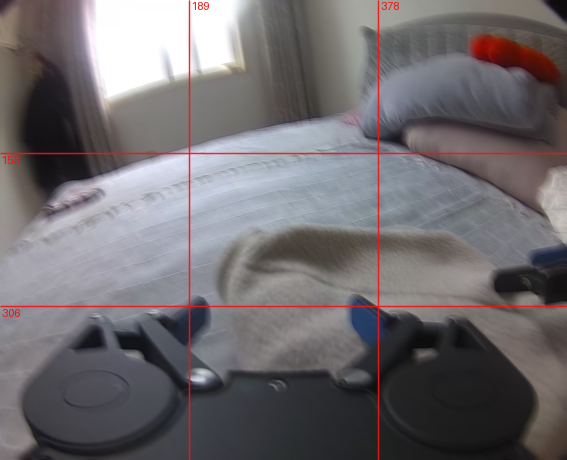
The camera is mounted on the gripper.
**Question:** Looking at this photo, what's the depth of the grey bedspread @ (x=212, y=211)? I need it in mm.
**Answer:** 575 millimetres

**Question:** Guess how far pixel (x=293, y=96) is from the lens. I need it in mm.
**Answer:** 2166 millimetres

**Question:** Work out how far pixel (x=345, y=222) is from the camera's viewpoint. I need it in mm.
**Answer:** 465 millimetres

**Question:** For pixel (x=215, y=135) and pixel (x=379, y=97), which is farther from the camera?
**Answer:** Pixel (x=215, y=135)

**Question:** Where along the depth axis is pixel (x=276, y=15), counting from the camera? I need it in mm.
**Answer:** 1711 millimetres

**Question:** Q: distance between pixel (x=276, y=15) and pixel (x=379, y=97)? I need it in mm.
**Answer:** 1727 millimetres

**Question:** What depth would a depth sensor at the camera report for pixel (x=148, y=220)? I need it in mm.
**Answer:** 590 millimetres

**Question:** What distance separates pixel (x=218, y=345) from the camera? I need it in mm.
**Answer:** 255 millimetres

